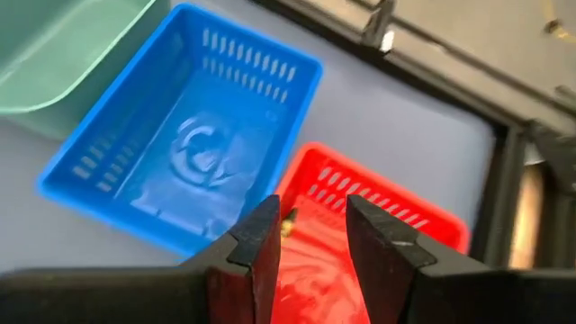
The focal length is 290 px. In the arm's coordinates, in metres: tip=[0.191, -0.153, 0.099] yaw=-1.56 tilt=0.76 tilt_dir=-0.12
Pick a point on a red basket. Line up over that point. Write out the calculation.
Red basket: at (319, 295)
Going straight down, the gripper lands at: (282, 244)
Gap right in the picture ≈ 0.026 m
Gap up in the picture ≈ -0.033 m
Picture right, in the arm's axes = (cos(yaw), sin(yaw)) = (cos(-1.56), sin(-1.56)) = (0.011, -1.000)
Picture up, in the arm's axes = (-sin(yaw), cos(yaw)) = (1.000, 0.011)
Move = gap right × picture right + gap up × picture up = 0.026 × (0.011, -1.000) + (-0.033) × (1.000, 0.011) = (-0.033, -0.026) m
New position = tip + move = (0.191, -0.153) + (-0.033, -0.026) = (0.158, -0.179) m
Distance to move = √((-0.033)² + (-0.026)²) = 0.042 m
Lined up to begin with (within 0.02 m)? 0.042 ≥ 0.02, so no
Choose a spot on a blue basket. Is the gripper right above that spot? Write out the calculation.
Blue basket: at (168, 162)
Going straight down, the gripper lands at: (282, 244)
Gap right in the picture ≈ -0.086 m
Gap up in the picture ≈ 0.057 m
Picture right, in the arm's axes = (cos(yaw), sin(yaw)) = (cos(-1.56), sin(-1.56)) = (0.011, -1.000)
Picture up, in the arm's axes = (-sin(yaw), cos(yaw)) = (1.000, 0.011)
Move = gap right × picture right + gap up × picture up = -0.086 × (0.011, -1.000) + 0.057 × (1.000, 0.011) = (0.056, 0.087) m
New position = tip + move = (0.191, -0.153) + (0.056, 0.087) = (0.247, -0.066) m
Distance to move = √(0.056² + 0.087²) = 0.103 m
Lined up (within 0.02 m)? 0.103 ≥ 0.02, so no
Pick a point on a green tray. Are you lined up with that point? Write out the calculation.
Green tray: at (70, 40)
Going straight down, the gripper lands at: (282, 244)
Gap right in the picture ≈ -0.178 m
Gap up in the picture ≈ 0.156 m
Picture right, in the arm's axes = (cos(yaw), sin(yaw)) = (cos(-1.56), sin(-1.56)) = (0.011, -1.000)
Picture up, in the arm's axes = (-sin(yaw), cos(yaw)) = (1.000, 0.011)
Move = gap right × picture right + gap up × picture up = -0.178 × (0.011, -1.000) + 0.156 × (1.000, 0.011) = (0.154, 0.180) m
New position = tip + move = (0.191, -0.153) + (0.154, 0.180) = (0.345, 0.027) m
Distance to move = √(0.154² + 0.180²) = 0.237 m
Lined up (within 0.02 m)? 0.237 ≥ 0.02, so no
